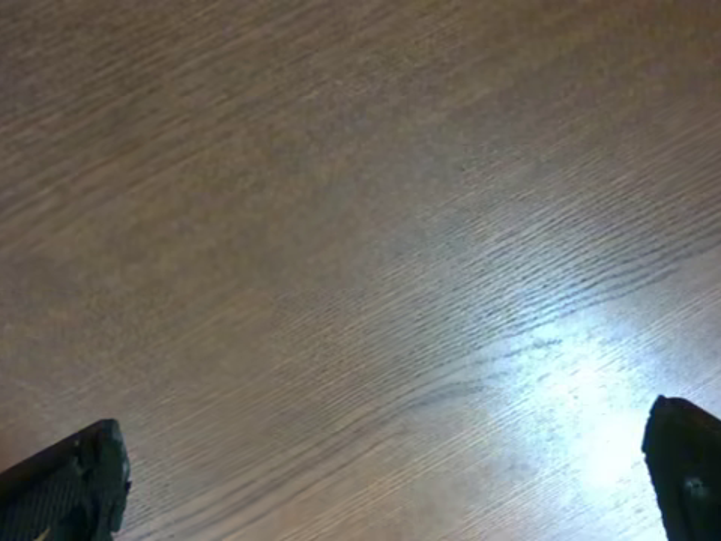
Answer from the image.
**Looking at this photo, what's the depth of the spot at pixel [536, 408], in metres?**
0.27

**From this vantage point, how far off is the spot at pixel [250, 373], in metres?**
0.23

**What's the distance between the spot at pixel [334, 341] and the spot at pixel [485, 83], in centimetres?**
14

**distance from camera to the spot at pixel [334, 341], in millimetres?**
236

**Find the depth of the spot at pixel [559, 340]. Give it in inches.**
10

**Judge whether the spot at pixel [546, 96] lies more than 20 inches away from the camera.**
nope

